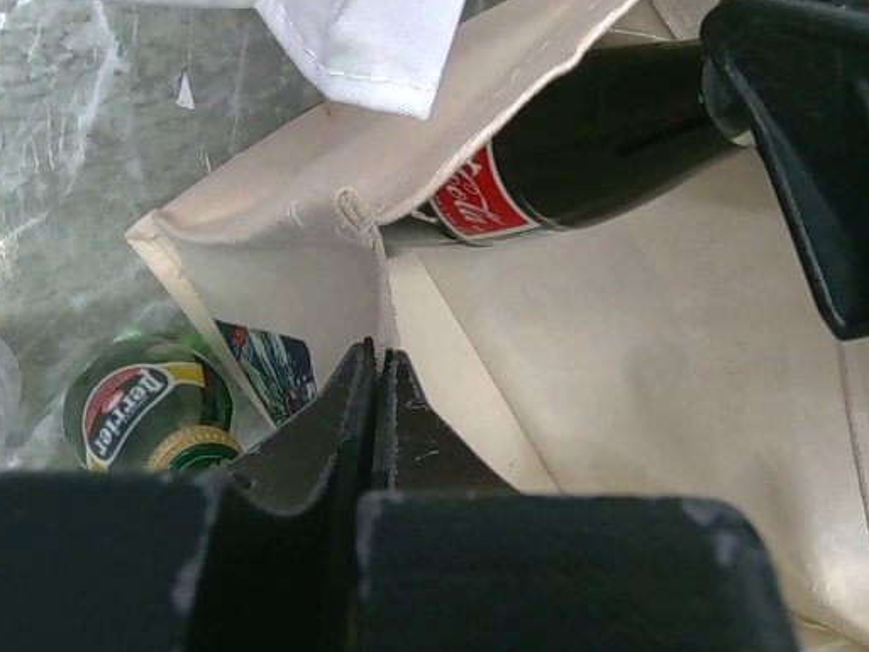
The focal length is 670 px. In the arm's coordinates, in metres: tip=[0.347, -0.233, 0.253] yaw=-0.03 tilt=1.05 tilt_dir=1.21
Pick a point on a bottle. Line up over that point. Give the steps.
Bottle: at (149, 405)
Spot straight below the gripper: (182, 344)
Offset right in the picture ≈ -0.034 m
Offset up in the picture ≈ -0.019 m
Picture right, in the arm's axes = (cos(yaw), sin(yaw)) = (cos(-0.03), sin(-0.03)) = (1.000, -0.030)
Picture up, in the arm's axes = (-sin(yaw), cos(yaw)) = (0.030, 1.000)
Move = offset right · picture right + offset up · picture up = -0.034 · (1.000, -0.030) + (-0.019) · (0.030, 1.000) = (-0.035, -0.018) m
Goal = tip + move = (0.347, -0.233) + (-0.035, -0.018) = (0.312, -0.251) m
Length of the move = √((-0.035)² + (-0.018)²) = 0.039 m
Lined up before the move (within 0.02 m)? 0.039 ≥ 0.02, so no
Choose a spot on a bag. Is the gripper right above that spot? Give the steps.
Bag: at (646, 351)
Spot straight below the gripper: (182, 344)
Offset right in the picture ≈ 0.209 m
Offset up in the picture ≈ -0.002 m
Picture right, in the arm's axes = (cos(yaw), sin(yaw)) = (cos(-0.03), sin(-0.03)) = (1.000, -0.030)
Picture up, in the arm's axes = (-sin(yaw), cos(yaw)) = (0.030, 1.000)
Move = offset right · picture right + offset up · picture up = 0.209 · (1.000, -0.030) + (-0.002) · (0.030, 1.000) = (0.209, -0.008) m
Goal = tip + move = (0.347, -0.233) + (0.209, -0.008) = (0.556, -0.241) m
Length of the move = √(0.209² + (-0.008)²) = 0.209 m
Lined up (within 0.02 m)? 0.209 ≥ 0.02, so no
